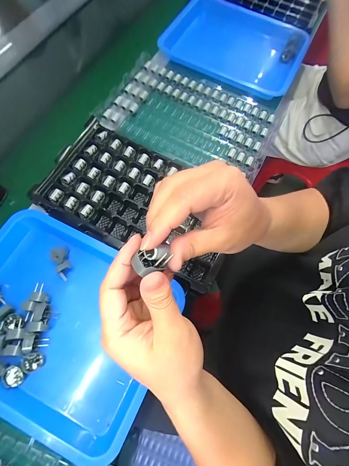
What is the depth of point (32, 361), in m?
0.328
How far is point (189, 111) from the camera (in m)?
0.475
